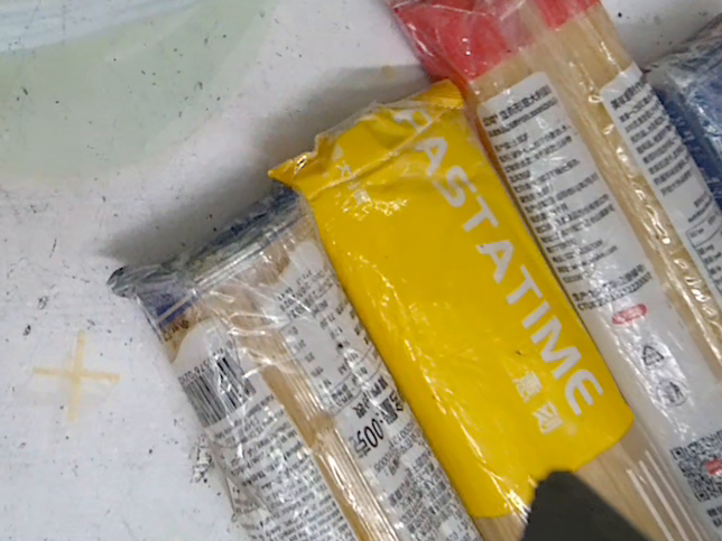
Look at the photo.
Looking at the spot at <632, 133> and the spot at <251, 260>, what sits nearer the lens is the spot at <251, 260>.
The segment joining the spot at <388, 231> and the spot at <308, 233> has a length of 3 cm.
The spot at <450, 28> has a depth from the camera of 32 cm.
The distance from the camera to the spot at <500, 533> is 34 cm.
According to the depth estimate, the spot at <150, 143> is 30 cm from the camera.
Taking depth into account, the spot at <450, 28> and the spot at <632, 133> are 8 cm apart.
